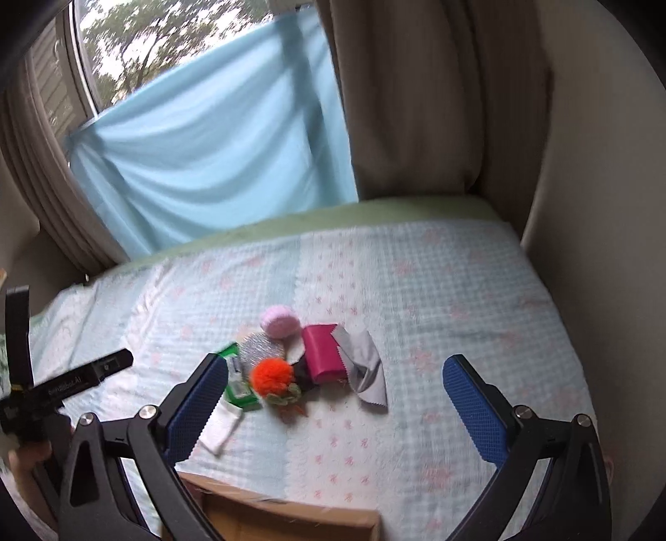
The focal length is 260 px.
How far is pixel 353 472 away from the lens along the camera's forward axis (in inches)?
12.02

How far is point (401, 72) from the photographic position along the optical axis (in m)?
0.42

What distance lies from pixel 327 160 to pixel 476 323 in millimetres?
723

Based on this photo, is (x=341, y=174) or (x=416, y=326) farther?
(x=341, y=174)

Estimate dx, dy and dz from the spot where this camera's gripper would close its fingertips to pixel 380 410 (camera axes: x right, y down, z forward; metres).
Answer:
(0.072, 0.162, 0.231)

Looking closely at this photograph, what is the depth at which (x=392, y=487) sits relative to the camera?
0.28 metres

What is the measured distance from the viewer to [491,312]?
1.346ft

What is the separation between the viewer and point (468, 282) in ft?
1.52

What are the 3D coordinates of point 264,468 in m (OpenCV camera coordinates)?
(-0.112, 0.303, 0.329)

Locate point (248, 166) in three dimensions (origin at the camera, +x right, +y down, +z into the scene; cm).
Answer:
(-30.9, -43.1, 82.8)

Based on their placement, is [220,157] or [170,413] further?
[220,157]

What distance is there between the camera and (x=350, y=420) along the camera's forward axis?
0.36 m

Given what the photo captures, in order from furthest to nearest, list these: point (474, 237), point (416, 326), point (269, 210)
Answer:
point (269, 210) > point (474, 237) > point (416, 326)

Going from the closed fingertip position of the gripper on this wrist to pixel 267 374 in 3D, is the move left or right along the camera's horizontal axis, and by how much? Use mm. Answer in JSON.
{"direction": "left", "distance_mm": 105}

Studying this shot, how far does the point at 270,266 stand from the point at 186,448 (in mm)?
565

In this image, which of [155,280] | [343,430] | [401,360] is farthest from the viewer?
[155,280]

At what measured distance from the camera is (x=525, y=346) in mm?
348

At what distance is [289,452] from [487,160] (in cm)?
82.8

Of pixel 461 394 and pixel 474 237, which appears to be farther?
pixel 474 237

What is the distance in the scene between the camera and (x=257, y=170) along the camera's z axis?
2.769ft

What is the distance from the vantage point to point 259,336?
48.1cm

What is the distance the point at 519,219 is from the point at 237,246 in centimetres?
88.5

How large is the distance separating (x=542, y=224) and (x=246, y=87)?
1.02 meters

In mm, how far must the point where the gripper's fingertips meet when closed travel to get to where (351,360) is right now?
281

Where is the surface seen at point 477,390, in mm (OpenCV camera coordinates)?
(56, 41, 82)

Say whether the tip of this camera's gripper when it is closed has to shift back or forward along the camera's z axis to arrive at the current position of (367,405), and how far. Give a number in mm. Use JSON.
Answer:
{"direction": "forward", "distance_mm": 242}

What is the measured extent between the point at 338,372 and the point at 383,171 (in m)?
0.55
